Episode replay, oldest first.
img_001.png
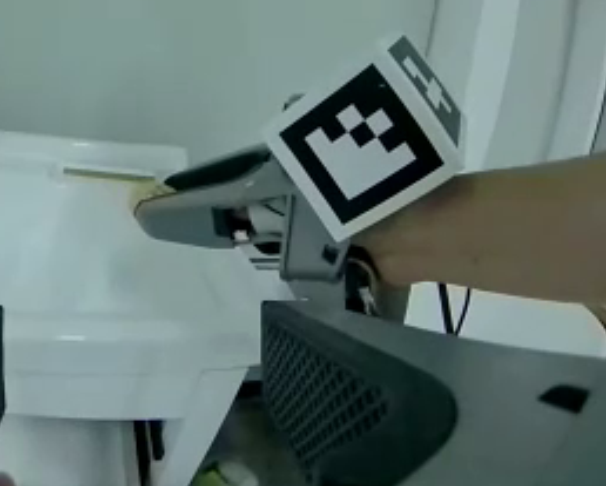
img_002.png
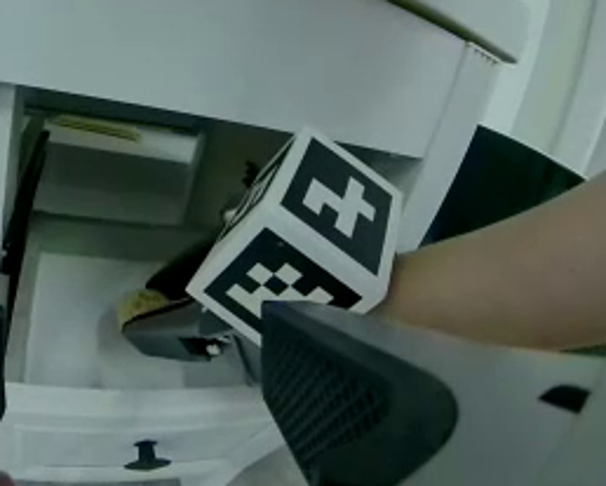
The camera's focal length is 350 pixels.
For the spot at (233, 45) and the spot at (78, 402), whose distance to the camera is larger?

spot at (78, 402)

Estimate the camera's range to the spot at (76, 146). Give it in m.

0.562

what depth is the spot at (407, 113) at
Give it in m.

0.237

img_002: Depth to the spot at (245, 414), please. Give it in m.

0.251

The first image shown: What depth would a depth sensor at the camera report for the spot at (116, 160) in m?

0.616

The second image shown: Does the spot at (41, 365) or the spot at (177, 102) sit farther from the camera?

spot at (41, 365)

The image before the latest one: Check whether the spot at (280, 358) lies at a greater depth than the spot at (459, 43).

No

